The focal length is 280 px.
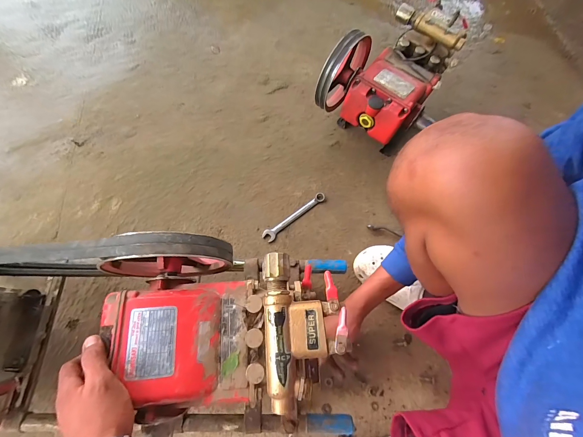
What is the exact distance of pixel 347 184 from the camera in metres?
0.72

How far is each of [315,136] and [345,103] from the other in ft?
0.49

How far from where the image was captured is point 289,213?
68.8cm

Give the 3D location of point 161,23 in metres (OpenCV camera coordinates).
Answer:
(-0.410, -0.618, 0.890)

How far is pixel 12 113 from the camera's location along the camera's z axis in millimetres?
758

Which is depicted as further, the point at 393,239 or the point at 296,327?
the point at 393,239

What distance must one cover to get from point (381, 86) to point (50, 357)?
2.889ft

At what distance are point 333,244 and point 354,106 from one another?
0.32 metres

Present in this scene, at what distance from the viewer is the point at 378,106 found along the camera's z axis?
60.1 centimetres

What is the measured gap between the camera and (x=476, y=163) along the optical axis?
198 millimetres

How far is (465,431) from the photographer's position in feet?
1.03

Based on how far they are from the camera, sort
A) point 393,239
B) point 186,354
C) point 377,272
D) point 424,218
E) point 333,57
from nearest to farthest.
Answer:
point 424,218
point 186,354
point 377,272
point 333,57
point 393,239

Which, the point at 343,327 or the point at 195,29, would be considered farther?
the point at 195,29

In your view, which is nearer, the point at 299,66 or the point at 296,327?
the point at 296,327

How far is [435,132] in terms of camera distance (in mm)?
234

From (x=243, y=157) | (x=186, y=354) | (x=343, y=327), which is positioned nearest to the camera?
(x=343, y=327)

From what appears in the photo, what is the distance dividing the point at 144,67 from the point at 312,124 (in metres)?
0.52

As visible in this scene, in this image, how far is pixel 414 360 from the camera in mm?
581

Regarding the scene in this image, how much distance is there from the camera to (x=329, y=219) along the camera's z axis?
0.69 meters

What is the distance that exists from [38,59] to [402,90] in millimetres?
1029

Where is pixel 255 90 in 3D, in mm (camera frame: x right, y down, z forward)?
(-104, -374, 821)

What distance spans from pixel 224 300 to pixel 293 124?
554 millimetres

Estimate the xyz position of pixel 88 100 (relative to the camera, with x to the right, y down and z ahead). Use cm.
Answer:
(-56.7, -33.2, 78.8)
